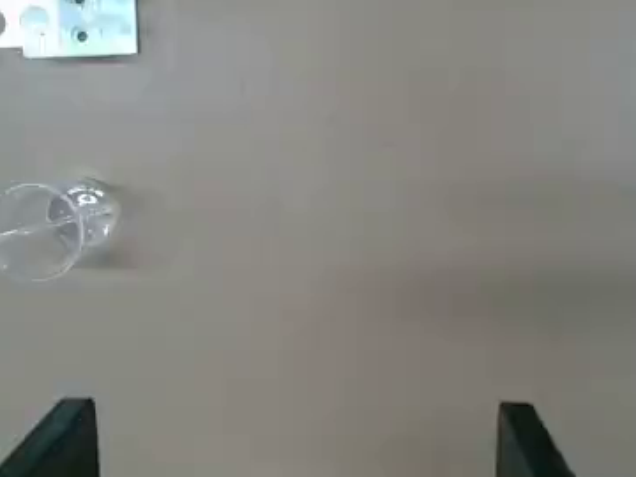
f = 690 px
How far is the spot at pixel (437,136) from where the picture was taken?
A) 24in
B) 49in
C) 102in
D) 12in
A
If you stretched a string from the spot at pixel (36,71) straight to the spot at pixel (492,456), how long would it be?
A) 14in
B) 22in
B
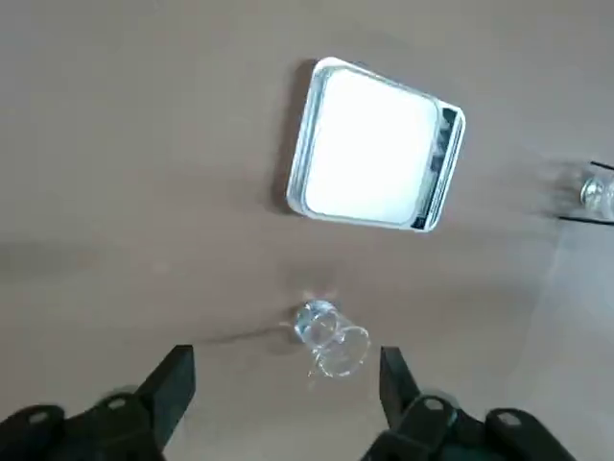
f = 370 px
How far is the spot at pixel (571,140) from where the picture was taken?
A) 10in
B) 14in
C) 22in
C
If you stretched a string from the spot at pixel (136,350) straight to the spot at pixel (424,280), how long would it be?
A) 14in
B) 25in
C) 44in
D) 8in
A
